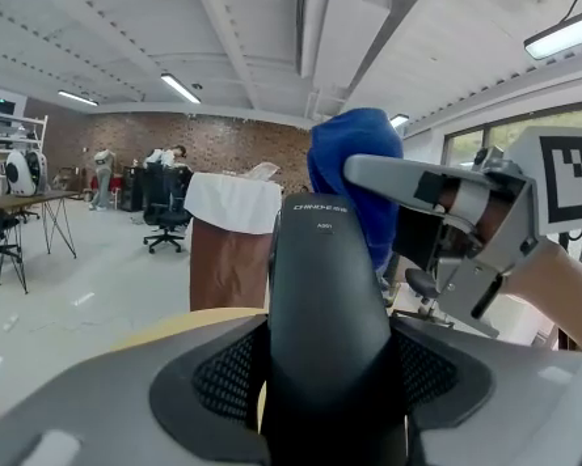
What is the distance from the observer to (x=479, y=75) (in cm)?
126.1

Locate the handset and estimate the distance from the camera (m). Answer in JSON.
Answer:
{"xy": [327, 326], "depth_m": 0.094}

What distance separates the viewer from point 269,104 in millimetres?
3718

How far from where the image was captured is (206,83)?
301.4 cm

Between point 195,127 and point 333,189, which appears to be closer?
point 333,189

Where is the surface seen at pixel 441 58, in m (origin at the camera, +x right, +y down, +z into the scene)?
(1.587, -1.967, 1.329)

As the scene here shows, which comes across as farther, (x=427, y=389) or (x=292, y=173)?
(x=292, y=173)

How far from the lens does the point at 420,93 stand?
2158 mm

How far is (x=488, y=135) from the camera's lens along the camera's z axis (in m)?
1.848

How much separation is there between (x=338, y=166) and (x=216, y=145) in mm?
4527

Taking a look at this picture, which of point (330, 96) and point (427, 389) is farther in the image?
point (330, 96)

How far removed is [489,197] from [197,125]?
496.1cm

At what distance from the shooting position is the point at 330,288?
10.2cm

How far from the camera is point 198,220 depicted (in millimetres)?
858

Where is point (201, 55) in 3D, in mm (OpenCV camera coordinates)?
(-1429, -2565, 2226)

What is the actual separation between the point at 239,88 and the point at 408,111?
10.308 feet

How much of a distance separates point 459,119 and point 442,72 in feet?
3.202

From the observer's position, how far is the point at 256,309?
0.565 m
